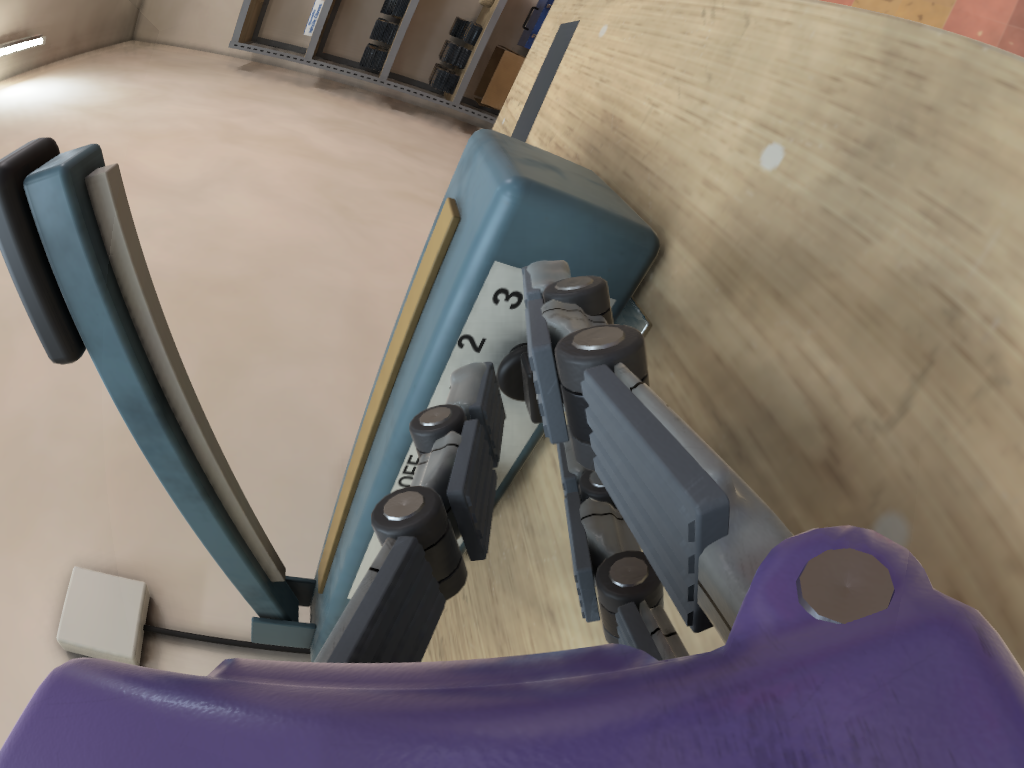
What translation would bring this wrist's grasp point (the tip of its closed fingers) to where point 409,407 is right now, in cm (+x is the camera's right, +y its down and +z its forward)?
(-4.6, 0.1, 7.1)

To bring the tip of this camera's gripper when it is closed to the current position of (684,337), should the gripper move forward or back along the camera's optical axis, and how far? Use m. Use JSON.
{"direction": "forward", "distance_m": 0.026}

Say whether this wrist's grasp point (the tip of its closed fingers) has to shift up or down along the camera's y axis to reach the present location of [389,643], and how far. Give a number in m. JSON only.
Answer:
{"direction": "down", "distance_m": 0.034}

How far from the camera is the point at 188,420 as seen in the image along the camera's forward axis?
0.236m

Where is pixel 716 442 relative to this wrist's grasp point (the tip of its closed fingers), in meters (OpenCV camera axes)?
(0.060, 0.009, 0.004)

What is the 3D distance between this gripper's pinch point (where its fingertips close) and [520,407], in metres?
0.079

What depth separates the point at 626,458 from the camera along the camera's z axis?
0.065 m

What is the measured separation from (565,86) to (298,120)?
1.931 metres

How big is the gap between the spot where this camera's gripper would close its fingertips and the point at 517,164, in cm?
9.2

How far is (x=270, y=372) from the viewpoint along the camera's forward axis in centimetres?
75.0

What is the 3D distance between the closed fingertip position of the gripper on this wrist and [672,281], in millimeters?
82

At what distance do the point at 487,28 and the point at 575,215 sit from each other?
280.3 cm

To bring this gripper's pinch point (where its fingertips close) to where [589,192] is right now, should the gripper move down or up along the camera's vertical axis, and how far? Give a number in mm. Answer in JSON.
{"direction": "up", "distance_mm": 82}

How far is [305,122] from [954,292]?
2201mm

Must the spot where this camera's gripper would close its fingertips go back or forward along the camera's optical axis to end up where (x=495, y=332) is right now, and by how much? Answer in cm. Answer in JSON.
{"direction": "forward", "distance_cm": 5.0}

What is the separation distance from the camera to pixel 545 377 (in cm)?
9.1

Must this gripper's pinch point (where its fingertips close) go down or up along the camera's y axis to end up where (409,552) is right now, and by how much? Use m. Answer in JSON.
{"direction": "down", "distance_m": 0.022}

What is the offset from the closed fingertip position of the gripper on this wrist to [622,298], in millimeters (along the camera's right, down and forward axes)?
(40, -42, 52)

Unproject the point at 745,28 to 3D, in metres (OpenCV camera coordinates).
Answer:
(0.093, -0.141, 0.159)

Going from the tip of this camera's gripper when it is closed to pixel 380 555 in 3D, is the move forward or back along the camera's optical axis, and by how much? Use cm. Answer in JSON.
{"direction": "back", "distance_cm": 5.9}
